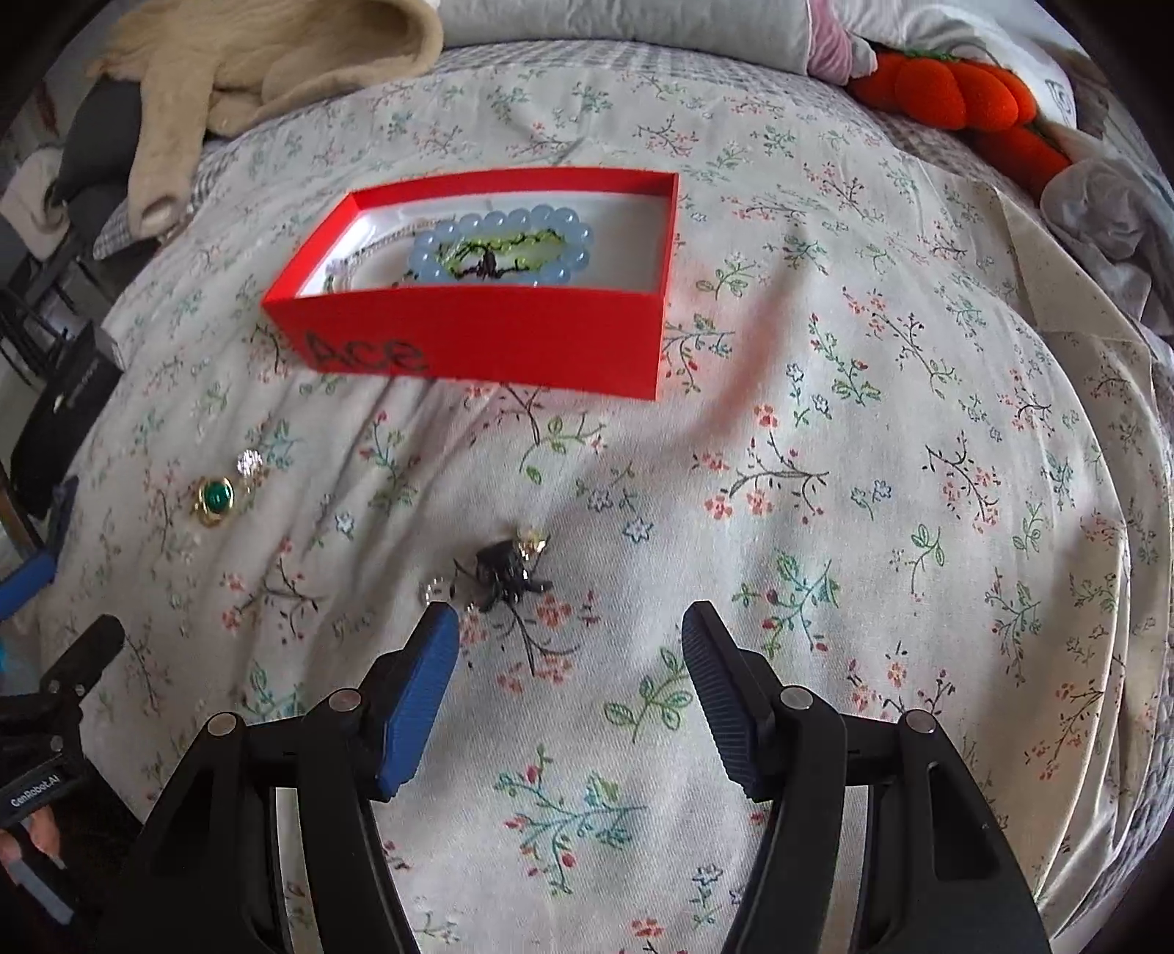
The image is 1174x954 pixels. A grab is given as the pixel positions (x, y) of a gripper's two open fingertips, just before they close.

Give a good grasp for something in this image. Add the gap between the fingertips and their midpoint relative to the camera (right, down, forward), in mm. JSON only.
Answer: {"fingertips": [[199, 478], [237, 524]], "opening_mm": 50, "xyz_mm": [-179, 2, 173]}

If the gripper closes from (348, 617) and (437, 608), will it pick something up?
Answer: No

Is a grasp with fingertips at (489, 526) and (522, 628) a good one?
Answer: Yes

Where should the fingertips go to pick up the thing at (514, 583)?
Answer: [[456, 585], [559, 563]]

